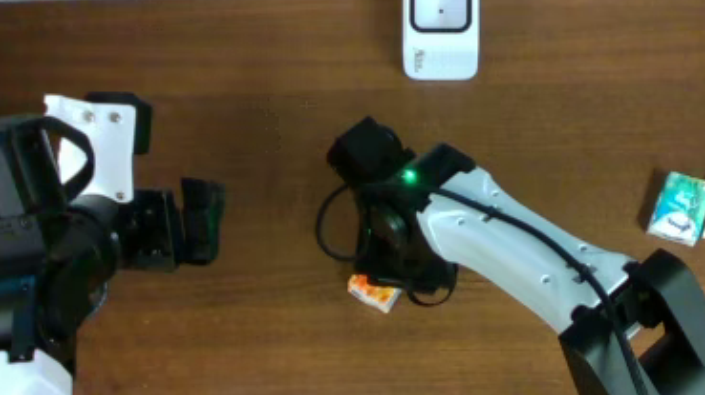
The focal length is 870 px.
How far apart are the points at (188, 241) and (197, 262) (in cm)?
1.8
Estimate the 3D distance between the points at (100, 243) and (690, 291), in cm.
38.9
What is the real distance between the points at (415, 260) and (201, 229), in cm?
21.5
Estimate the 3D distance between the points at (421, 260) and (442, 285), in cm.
5.4
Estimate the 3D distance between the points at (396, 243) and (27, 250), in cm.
27.4
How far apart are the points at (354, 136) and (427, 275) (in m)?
0.169
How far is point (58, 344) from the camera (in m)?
0.494
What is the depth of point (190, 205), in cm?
65.8
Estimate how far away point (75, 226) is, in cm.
58.3
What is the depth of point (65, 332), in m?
0.508
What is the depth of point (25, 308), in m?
0.473
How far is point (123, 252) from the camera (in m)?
0.618
